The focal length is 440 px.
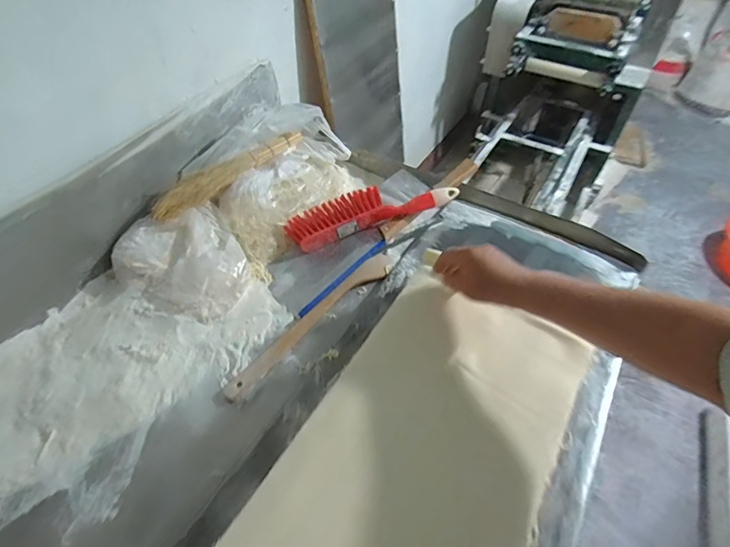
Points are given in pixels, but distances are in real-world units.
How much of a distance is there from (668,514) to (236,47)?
5.109 feet

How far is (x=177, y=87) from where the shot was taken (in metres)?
0.737

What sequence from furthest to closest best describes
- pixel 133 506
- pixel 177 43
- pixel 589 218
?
pixel 589 218 → pixel 177 43 → pixel 133 506

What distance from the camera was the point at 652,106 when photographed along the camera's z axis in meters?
2.304

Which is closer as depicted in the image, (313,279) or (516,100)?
(313,279)

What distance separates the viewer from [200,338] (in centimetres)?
67.1

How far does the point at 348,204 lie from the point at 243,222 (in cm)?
18.8

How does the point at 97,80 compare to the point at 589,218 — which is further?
the point at 589,218

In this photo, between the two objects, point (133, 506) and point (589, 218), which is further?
point (589, 218)

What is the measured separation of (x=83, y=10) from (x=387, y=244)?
1.762ft

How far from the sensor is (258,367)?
2.119 feet

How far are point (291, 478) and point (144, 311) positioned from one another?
370 mm

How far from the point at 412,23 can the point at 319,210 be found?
4.010 ft

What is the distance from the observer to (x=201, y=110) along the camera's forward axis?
2.614 feet

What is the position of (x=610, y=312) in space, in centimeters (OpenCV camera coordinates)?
(23.4, 3.7, 41.8)

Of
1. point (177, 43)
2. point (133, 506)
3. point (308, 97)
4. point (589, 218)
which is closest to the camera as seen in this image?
point (133, 506)

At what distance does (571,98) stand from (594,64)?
34.8 centimetres

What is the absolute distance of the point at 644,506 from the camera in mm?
1203

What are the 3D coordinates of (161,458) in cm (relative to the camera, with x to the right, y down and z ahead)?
(-25.9, 23.6, 55.9)

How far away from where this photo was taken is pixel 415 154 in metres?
1.989

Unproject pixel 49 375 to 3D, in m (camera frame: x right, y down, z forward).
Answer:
(-0.442, 0.143, 0.615)

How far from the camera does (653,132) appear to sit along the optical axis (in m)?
2.257

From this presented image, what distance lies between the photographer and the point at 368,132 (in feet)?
5.147
